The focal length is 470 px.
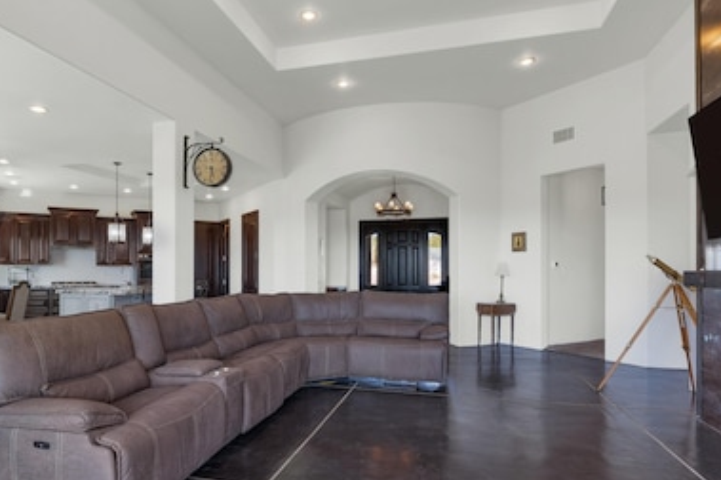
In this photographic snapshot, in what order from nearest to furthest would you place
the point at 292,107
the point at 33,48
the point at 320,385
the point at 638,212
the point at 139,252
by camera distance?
1. the point at 33,48
2. the point at 320,385
3. the point at 638,212
4. the point at 292,107
5. the point at 139,252

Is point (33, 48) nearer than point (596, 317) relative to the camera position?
Yes

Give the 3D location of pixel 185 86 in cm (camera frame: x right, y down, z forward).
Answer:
(-193, -164, 505)

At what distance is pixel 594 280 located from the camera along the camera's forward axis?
8.00 m

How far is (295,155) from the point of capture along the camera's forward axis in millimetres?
7824

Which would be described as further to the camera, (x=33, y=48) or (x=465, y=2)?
(x=465, y=2)

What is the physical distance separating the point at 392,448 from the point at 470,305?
14.8ft

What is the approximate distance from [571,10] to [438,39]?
1.33 metres

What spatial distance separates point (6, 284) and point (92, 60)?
7.32 metres

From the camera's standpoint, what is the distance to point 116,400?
2.55 m

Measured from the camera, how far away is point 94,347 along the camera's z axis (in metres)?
2.61

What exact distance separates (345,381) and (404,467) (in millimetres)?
2127

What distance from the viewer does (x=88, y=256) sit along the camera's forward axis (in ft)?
30.8

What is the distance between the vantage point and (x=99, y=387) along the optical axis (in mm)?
2465

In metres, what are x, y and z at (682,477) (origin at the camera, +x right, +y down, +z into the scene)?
(1.77, 1.34, 2.80)

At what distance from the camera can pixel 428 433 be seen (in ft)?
11.1

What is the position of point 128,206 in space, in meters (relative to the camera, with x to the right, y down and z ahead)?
(-5.21, -0.71, 10.08)

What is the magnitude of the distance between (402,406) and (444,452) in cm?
101

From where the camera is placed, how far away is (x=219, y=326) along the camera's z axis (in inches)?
161

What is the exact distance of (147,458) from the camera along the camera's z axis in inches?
79.4

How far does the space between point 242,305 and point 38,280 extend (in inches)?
269

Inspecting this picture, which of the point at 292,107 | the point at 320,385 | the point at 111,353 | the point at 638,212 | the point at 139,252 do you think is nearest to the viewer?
the point at 111,353
